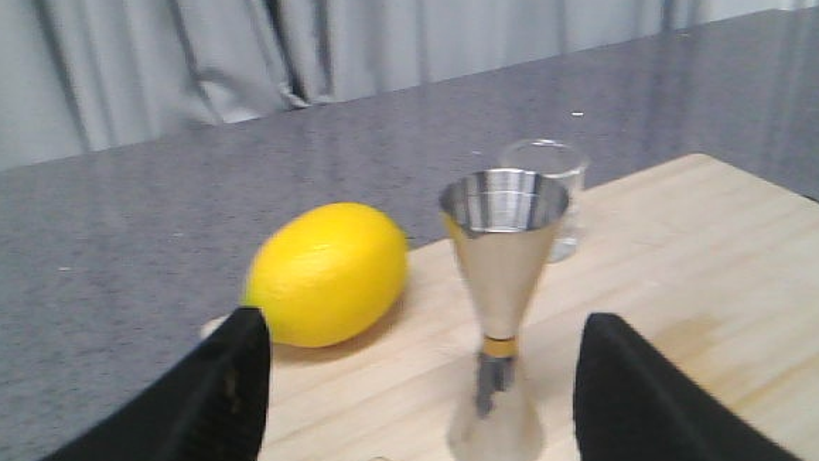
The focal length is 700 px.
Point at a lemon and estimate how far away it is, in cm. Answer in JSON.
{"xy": [328, 273], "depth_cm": 32.7}
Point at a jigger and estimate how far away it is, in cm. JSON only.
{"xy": [501, 212], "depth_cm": 26.5}
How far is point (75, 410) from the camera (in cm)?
35.3
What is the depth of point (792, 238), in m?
0.427
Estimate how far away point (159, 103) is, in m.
0.652
